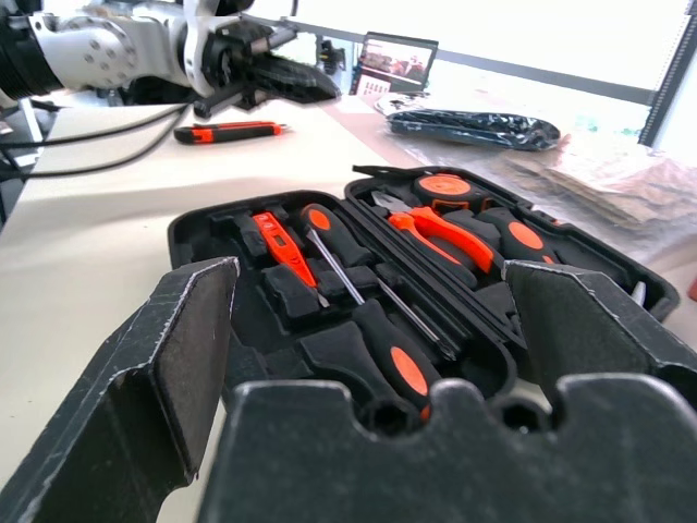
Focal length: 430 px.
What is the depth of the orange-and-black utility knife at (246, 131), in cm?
59.5
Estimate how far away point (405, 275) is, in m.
0.29
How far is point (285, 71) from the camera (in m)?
0.32
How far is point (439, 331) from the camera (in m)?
0.26
